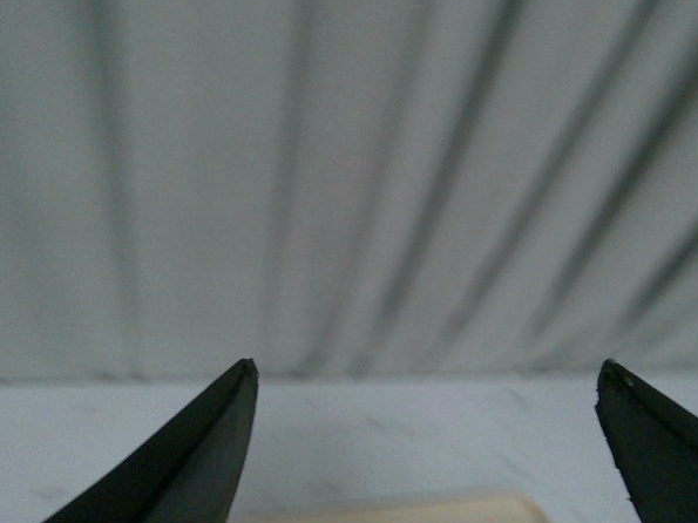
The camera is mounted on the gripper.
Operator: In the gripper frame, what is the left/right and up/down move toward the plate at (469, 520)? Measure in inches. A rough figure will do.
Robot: 3 right, 13 down
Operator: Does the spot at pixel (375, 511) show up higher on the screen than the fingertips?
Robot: no
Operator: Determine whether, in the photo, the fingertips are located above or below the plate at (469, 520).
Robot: above
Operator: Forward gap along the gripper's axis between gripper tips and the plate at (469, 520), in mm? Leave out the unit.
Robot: 161
